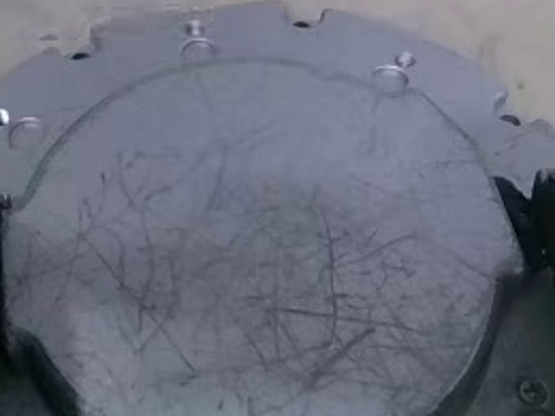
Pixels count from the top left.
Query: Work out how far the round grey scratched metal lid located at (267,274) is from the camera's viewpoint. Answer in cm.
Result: approx. 9.4 cm
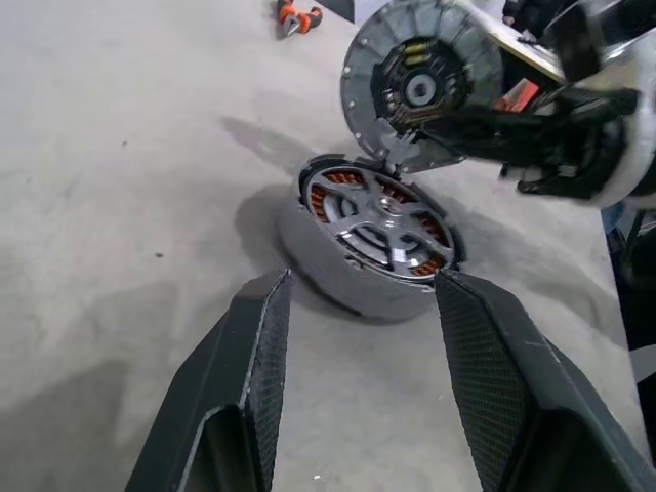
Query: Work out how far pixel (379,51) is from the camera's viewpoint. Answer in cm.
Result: approx. 22.1 cm
